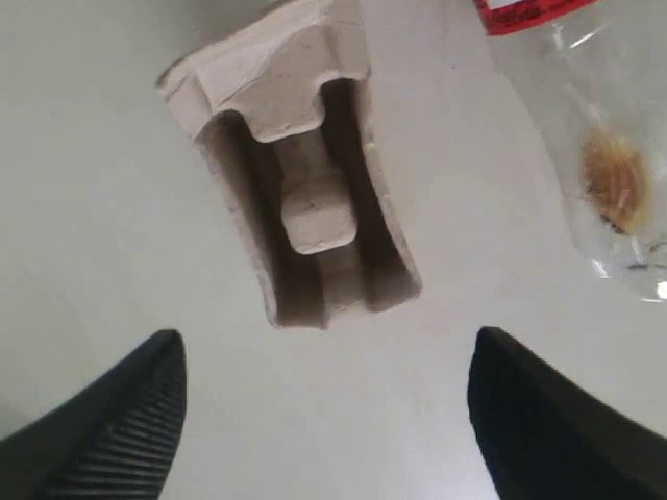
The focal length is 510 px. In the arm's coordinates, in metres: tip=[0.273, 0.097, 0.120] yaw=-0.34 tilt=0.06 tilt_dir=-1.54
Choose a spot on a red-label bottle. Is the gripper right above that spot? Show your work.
Red-label bottle: pixel (609, 157)
Where the gripper would land: (323, 228)
Error right in the image ≈ 0.130 m
Error up in the image ≈ 0.015 m
Image right, in the arm's axes = (cos(yaw), sin(yaw)) = (cos(-0.34), sin(-0.34)) = (0.943, -0.333)
Image up, in the arm's axes = (-sin(yaw), cos(yaw)) = (0.333, 0.943)
Move = error right · image right + error up · image up = 0.130 · (0.943, -0.333) + 0.015 · (0.333, 0.943) = (0.128, -0.029) m
Target = tip + move = (0.273, 0.097) + (0.128, -0.029) = (0.401, 0.068) m
Distance to move = √(0.128² + (-0.029)²) = 0.131 m
Lined up (within 0.02 m)? 0.131 ≥ 0.02, so no
